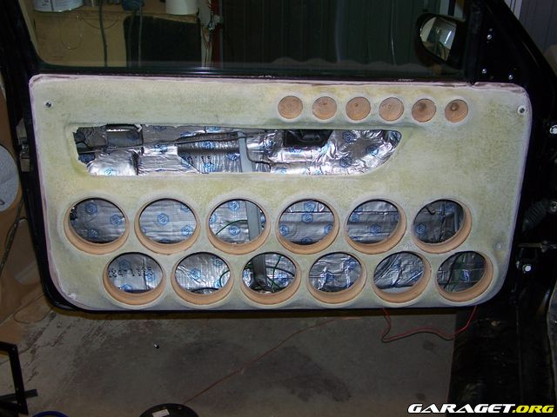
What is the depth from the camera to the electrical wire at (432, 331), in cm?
210.0
